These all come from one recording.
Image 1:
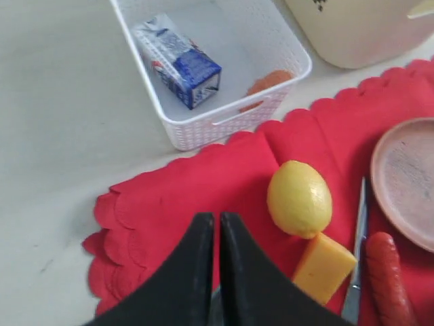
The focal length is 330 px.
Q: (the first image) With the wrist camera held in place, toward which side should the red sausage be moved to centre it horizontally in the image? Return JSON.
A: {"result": "left"}
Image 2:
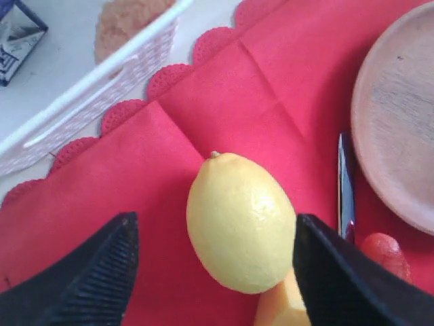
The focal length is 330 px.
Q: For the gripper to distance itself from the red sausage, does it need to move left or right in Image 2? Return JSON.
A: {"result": "left"}
